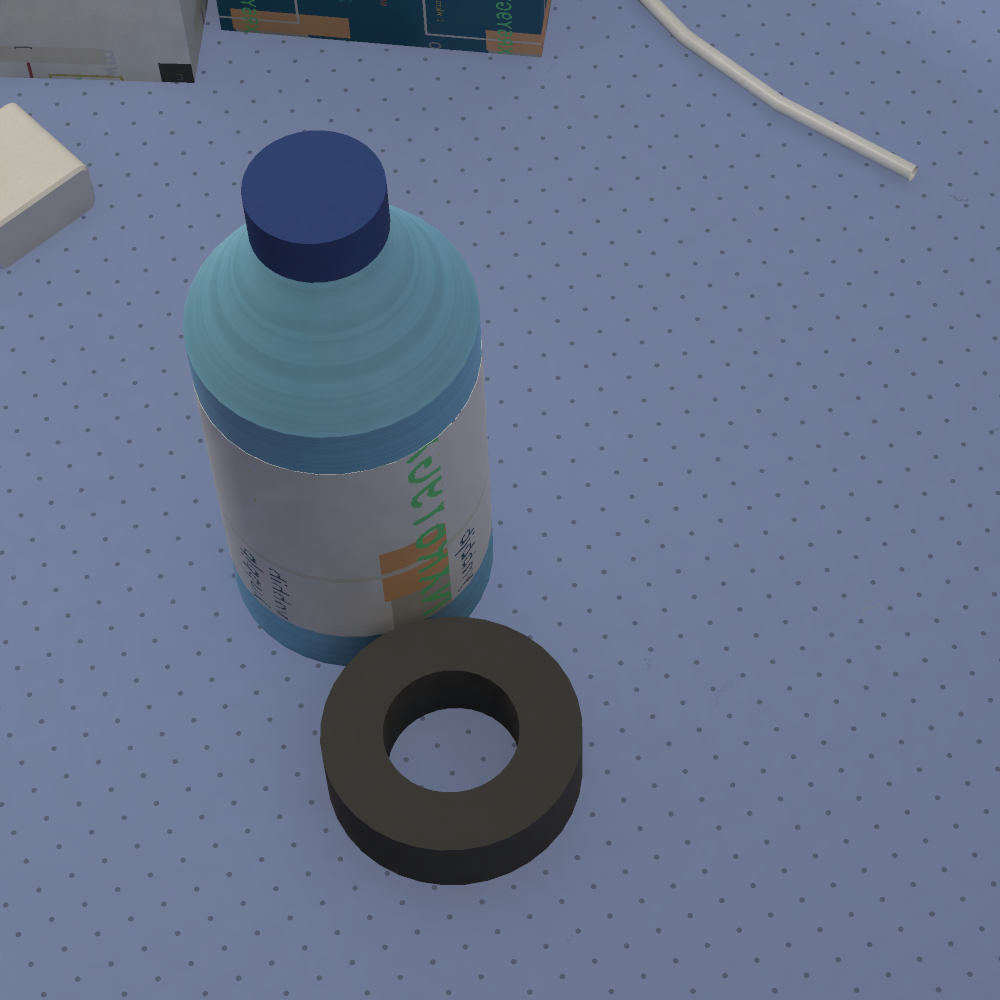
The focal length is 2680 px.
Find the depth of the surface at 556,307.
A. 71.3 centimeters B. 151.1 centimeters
A
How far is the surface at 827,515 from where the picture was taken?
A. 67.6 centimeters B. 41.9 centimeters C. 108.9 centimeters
A
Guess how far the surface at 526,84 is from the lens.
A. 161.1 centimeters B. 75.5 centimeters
B
